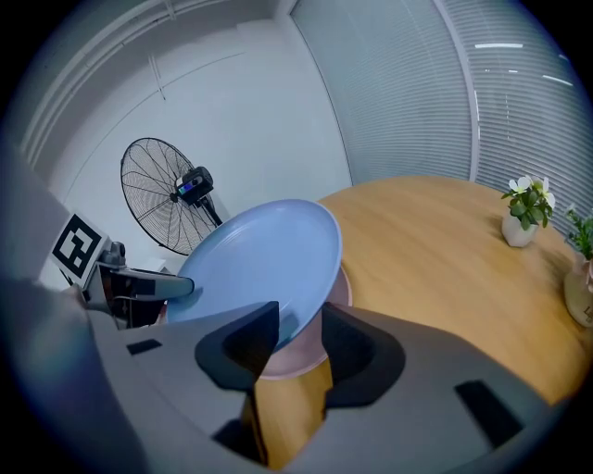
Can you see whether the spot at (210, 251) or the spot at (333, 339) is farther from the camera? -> The spot at (210, 251) is the more distant one.
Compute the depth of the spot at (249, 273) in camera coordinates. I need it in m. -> Around 0.162 m.
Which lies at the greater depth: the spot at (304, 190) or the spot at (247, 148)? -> The more distant is the spot at (304, 190).
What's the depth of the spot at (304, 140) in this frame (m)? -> Somewhere near 1.142 m.
